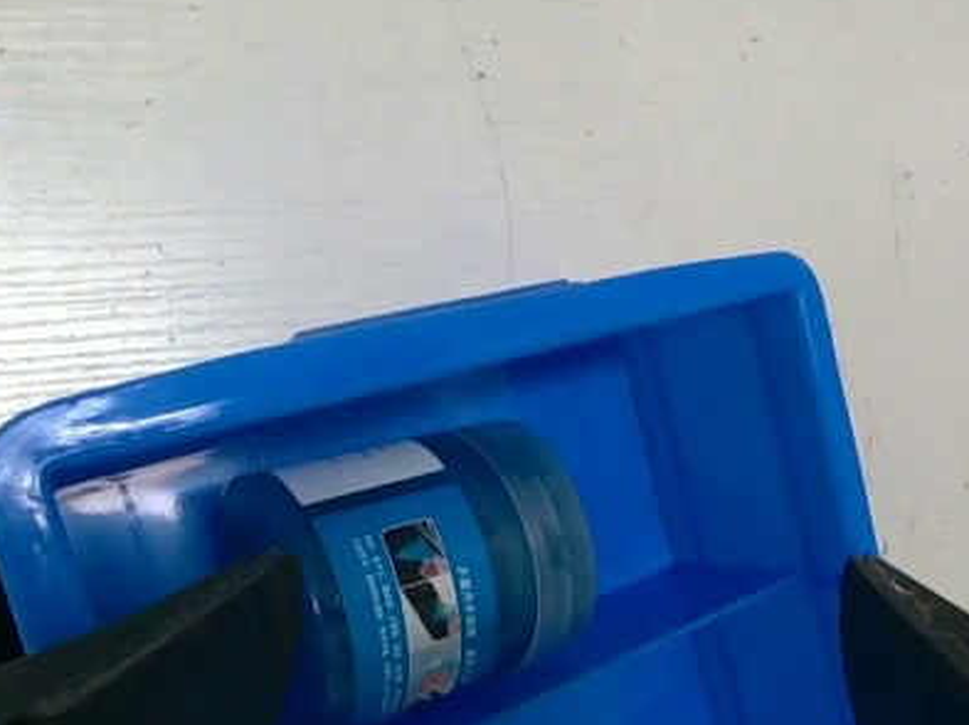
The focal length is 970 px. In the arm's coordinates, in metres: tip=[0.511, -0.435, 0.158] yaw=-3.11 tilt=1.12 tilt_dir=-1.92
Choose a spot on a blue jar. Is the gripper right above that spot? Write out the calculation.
Blue jar: at (447, 556)
Where the gripper would land: (384, 571)
Error right in the picture: about 0.014 m
Error up in the picture: about 0.004 m
Picture right, in the arm's axes = (cos(yaw), sin(yaw)) = (cos(-3.11), sin(-3.11)) = (-1.000, -0.032)
Picture up, in the arm's axes = (-sin(yaw), cos(yaw)) = (0.032, -1.000)
Move = error right * picture right + error up * picture up = 0.014 * (-1.000, -0.032) + 0.004 * (0.032, -1.000) = (-0.014, -0.004) m
Goal = tip + move = (0.511, -0.435) + (-0.014, -0.004) = (0.497, -0.439) m
Distance to move = sqrt((-0.014)^2 + (-0.004)^2) = 0.015 m
Lined up (within 0.02 m)? 0.015 < 0.02, so yes
